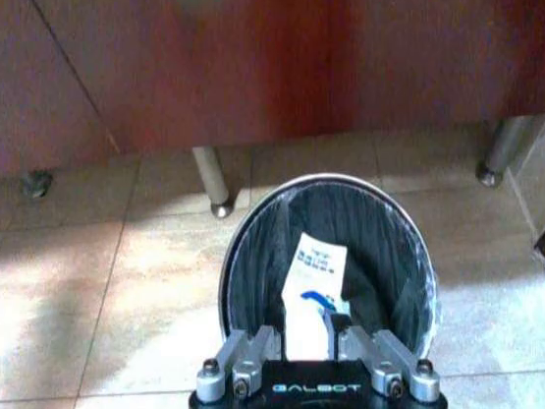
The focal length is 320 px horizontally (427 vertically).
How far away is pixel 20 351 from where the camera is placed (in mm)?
647

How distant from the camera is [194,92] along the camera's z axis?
20.17 inches

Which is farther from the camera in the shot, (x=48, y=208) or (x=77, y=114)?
(x=48, y=208)

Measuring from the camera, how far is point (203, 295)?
651mm

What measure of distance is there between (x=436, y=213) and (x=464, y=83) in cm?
24.2

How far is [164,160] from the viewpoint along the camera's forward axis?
2.737ft

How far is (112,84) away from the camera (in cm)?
50.8

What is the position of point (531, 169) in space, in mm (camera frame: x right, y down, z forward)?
(522, -53, 614)

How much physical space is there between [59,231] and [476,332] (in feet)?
2.960

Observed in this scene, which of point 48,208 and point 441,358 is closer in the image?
point 441,358

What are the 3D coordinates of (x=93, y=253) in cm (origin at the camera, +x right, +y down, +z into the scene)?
(-39.8, 8.2, 73.3)

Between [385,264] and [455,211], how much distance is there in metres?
0.345

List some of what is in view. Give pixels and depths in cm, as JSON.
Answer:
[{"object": "trash bin", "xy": [243, 263], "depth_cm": 39.5}]

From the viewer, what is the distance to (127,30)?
0.457m

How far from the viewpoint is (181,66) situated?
1.593 ft

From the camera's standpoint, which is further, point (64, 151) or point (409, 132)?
point (409, 132)

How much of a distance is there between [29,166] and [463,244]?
2.752 feet

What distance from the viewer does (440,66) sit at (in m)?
0.467
